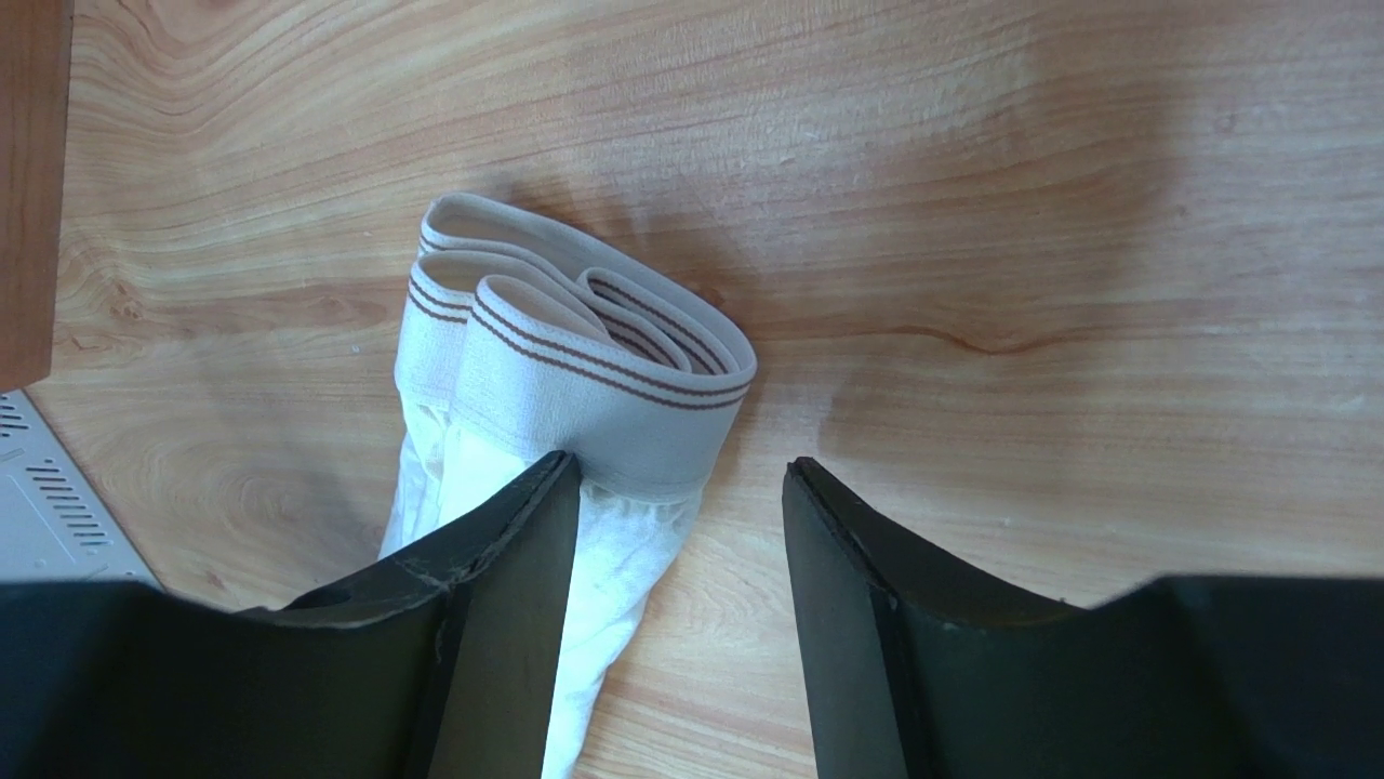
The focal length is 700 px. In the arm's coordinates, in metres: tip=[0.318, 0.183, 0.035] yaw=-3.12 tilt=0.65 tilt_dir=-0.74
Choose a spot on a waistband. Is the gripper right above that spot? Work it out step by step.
Waistband: pixel (584, 366)
Spot straight below the gripper: (680, 467)
Gap right in the image ≈ -0.014 m
Gap up in the image ≈ 0.025 m
Image right, in the arm's axes = (cos(yaw), sin(yaw)) = (cos(-3.12), sin(-3.12)) = (-1.000, -0.022)
Image up, in the arm's axes = (-sin(yaw), cos(yaw)) = (0.022, -1.000)
Move = gap right × image right + gap up × image up = -0.014 × (-1.000, -0.022) + 0.025 × (0.022, -1.000) = (0.015, -0.025) m
Target = tip + move = (0.318, 0.183) + (0.015, -0.025) = (0.333, 0.158) m
Length of the move = √(0.015² + (-0.025)²) = 0.029 m
Lined up (within 0.02 m)? 0.029 ≥ 0.02, so no
